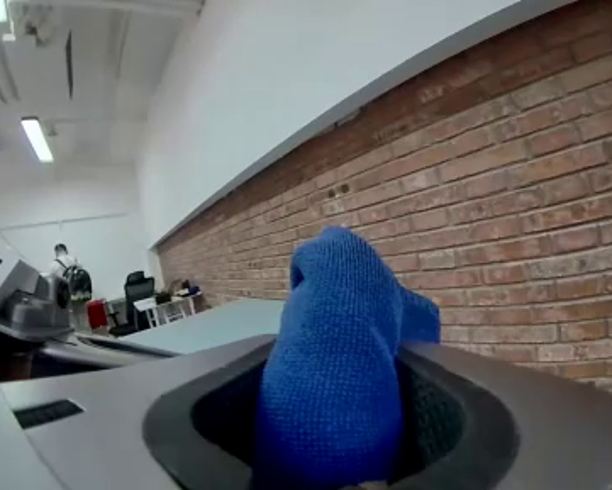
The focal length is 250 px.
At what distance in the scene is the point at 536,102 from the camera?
41.6cm

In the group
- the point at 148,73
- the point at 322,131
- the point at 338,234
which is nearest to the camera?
the point at 338,234

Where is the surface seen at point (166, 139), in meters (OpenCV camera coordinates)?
(-1.488, -1.060, 2.397)

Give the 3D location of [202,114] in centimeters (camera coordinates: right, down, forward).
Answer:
(-72.1, -86.4, 154.6)

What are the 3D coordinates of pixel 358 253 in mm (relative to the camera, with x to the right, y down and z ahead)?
(18, 3, 88)

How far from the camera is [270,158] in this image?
3.680 ft

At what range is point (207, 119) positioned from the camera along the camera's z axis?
1.487m

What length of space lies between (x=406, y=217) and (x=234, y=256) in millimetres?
1366

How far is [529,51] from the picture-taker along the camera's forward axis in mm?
382

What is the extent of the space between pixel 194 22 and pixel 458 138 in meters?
2.252

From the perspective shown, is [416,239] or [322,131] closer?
[416,239]

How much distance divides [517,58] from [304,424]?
2.650 ft

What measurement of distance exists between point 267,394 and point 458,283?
2.499 feet

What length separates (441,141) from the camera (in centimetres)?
63.0

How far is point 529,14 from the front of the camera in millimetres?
310

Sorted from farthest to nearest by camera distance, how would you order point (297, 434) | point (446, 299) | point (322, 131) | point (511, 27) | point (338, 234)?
point (322, 131) → point (446, 299) → point (511, 27) → point (338, 234) → point (297, 434)

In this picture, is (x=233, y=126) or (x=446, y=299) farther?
(x=233, y=126)

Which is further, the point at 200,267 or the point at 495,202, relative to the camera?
the point at 200,267

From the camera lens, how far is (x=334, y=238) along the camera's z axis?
95 mm

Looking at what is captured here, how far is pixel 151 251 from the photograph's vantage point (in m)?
4.386

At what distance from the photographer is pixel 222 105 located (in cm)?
129.7

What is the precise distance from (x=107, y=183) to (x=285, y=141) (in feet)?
15.483

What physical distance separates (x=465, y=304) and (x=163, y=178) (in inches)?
118.68
